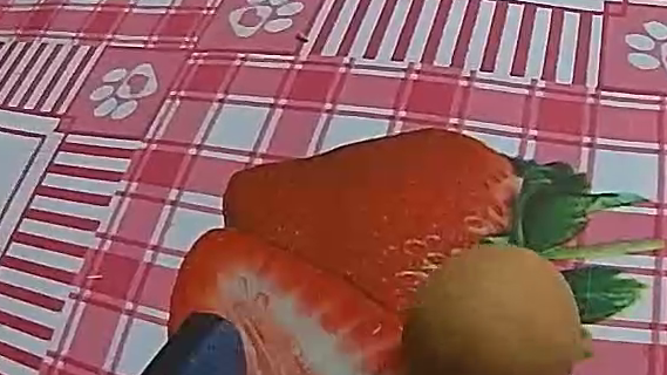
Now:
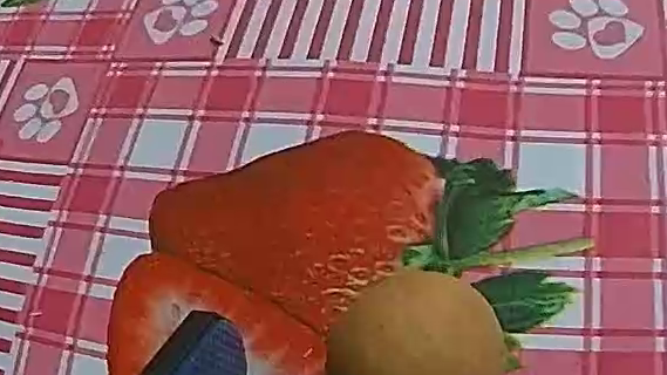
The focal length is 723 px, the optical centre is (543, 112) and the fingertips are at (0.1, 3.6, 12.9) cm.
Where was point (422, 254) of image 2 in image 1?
[498, 244]
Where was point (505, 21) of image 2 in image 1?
[583, 40]
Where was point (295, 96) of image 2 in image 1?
[378, 93]
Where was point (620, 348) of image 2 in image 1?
out of view
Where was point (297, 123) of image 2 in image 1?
[379, 118]
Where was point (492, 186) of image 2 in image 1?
[568, 187]
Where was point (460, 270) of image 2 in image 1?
[535, 260]
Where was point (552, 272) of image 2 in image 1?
[623, 269]
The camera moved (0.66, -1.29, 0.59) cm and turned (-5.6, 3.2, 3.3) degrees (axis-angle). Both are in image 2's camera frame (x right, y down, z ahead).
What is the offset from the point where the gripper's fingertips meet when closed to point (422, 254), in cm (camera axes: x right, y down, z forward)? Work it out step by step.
Match in image 1: (498, 244)
Lens distortion: small
With the camera's turn undone = (498, 244) rotated by (5.6, -3.2, -3.3) degrees = (464, 176)
Shift in y = 176 - 254 = -78 px
Pixels from centre = 176 - 112 = 64 px
Depth = (focal length * move down - pixels from centre * move ahead) / shift = (723 * (-1.29) - 64 * 0.59) / (-78) = (-932.67 - 37.76) / (-78) = -970.43 / (-78) = 12.4 cm
Right of the camera = (x - centre x) * depth / focal length = (422 - 543) * 12.4 / 723 = -2.1 cm
Down from the camera = (y - centre y) * depth / focal length = (254 - 112) * 12.4 / 723 = 2.4 cm
From the fingertips = (right, down, depth) - fingertips = (-2.1, 2.4, 12.4) - (0.1, 3.6, 12.9) = (-2.2, -1.2, -0.5) cm
Between the fingers? maybe
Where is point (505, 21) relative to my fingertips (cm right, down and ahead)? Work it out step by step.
Match in image 1: (583, 40)
Lens distortion: small
With the camera's turn undone = (583, 40) rotated by (5.6, -3.2, -3.3) degrees = (537, -33)
Shift in y = -33 - 21 = -54 px
Pixels from centre = -33 - 112 = -145 px
Depth = (focal length * move down - pixels from centre * move ahead) / shift = (723 * (-1.29) - (-145) * 0.59) / (-54) = (-932.67 - (-85.55)) / (-54) = -847.12 / (-54) = 15.7 cm
Right of the camera = (x - centre x) * depth / focal length = (505 - 543) * 15.7 / 723 = -0.8 cm
Down from the camera = (y - centre y) * depth / focal length = (21 - 112) * 15.7 / 723 = -2.0 cm
From the fingertips = (right, down, depth) - fingertips = (-0.8, -2.0, 15.7) - (0.1, 3.6, 12.9) = (-0.9, -5.6, 2.8) cm
Between the fingers? no
